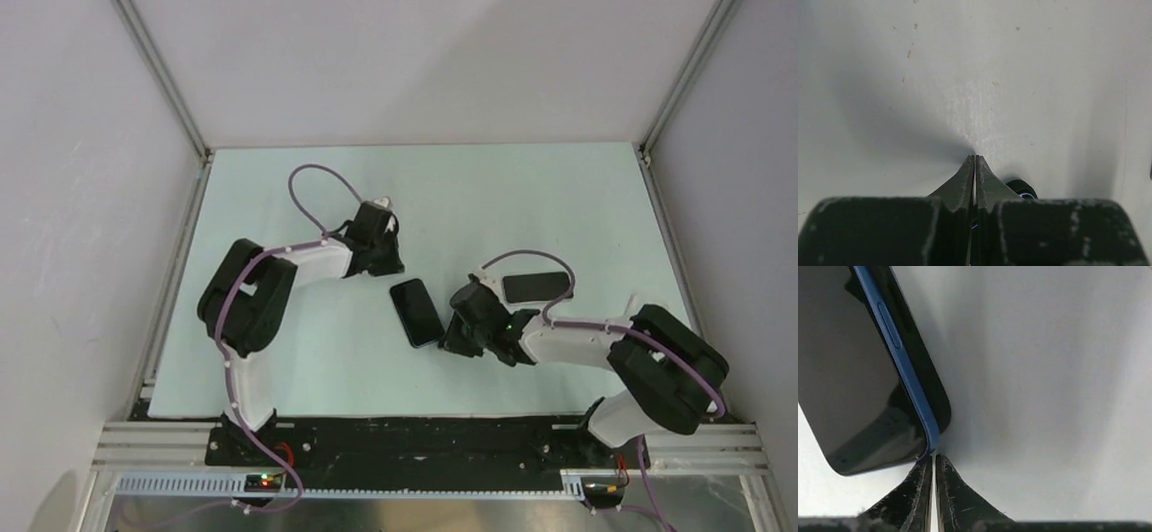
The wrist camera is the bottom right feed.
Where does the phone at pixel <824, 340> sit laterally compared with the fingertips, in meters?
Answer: Left: 0.048 m
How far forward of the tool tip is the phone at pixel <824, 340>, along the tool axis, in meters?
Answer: ~0.046 m
